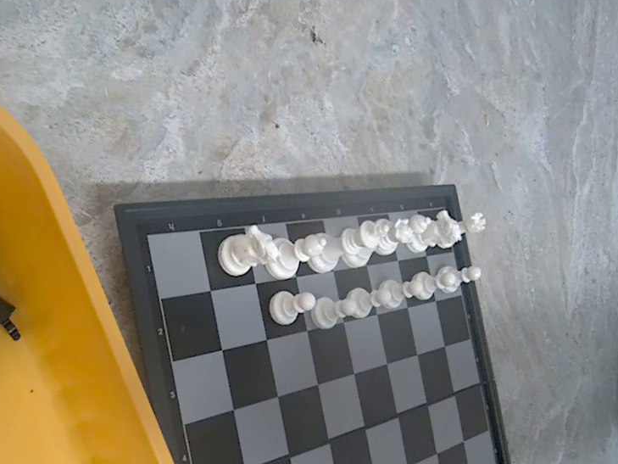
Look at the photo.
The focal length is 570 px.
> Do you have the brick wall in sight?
No
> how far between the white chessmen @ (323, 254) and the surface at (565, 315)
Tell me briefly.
About 12.0 inches, straight-line.
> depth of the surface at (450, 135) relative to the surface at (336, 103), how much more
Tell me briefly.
3.0 inches.
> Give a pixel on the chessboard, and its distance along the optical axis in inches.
(333, 403), 11.9 inches
